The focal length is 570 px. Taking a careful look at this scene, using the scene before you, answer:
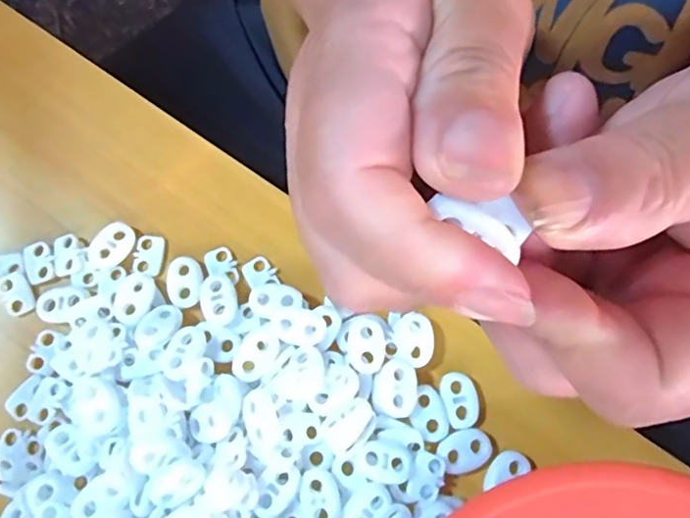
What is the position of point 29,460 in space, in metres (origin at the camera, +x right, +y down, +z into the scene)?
(-0.126, 0.080, 0.226)

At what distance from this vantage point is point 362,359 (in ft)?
0.77

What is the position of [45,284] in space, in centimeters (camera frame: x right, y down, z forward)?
(-13.1, 1.1, 24.4)

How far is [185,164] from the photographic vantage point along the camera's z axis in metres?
0.26

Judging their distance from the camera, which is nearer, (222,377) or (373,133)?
(373,133)

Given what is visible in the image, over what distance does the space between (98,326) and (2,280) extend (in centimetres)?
5.2

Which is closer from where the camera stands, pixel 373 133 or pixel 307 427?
pixel 373 133

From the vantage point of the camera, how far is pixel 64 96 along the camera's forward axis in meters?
0.27

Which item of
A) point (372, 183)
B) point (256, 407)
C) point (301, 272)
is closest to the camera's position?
point (372, 183)

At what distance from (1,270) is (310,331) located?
140mm

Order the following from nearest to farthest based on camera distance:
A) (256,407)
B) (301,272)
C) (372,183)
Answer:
(372,183) → (256,407) → (301,272)

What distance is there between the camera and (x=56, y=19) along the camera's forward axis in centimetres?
83.9

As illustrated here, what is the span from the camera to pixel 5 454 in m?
0.23

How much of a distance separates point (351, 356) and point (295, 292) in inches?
1.39

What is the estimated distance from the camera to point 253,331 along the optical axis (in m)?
0.24

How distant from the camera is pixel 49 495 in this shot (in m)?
0.21

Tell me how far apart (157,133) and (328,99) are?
18.1cm

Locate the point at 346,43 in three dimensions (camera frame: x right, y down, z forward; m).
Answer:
(0.000, -0.043, 0.112)

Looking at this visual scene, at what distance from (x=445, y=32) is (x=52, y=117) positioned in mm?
224

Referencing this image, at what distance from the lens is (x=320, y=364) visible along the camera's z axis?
0.758 ft

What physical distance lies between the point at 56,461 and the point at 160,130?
0.15 meters

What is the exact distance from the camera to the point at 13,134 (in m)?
0.27
